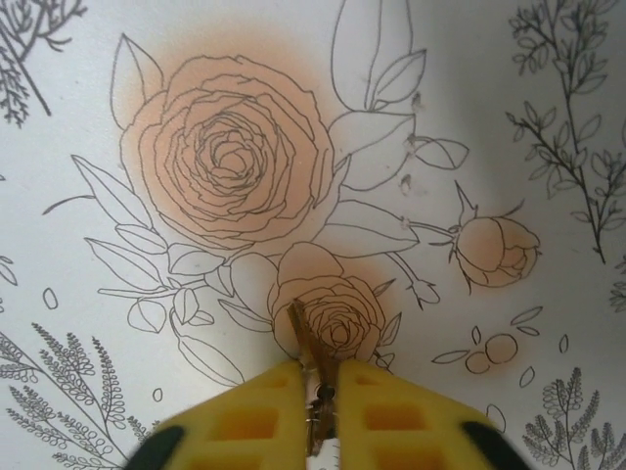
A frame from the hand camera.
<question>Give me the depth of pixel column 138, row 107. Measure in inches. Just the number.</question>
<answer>2.8</answer>
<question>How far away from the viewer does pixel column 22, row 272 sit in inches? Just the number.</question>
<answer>3.3</answer>
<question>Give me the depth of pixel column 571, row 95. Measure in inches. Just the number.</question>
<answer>2.7</answer>
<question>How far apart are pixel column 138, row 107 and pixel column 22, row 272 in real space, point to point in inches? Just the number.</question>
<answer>1.9</answer>
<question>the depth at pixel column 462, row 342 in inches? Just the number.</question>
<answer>3.5</answer>
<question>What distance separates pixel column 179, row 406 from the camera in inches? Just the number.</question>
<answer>3.9</answer>
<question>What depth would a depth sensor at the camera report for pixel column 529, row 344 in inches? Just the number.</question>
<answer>3.6</answer>
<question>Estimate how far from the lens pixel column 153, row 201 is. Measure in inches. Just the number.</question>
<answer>3.0</answer>
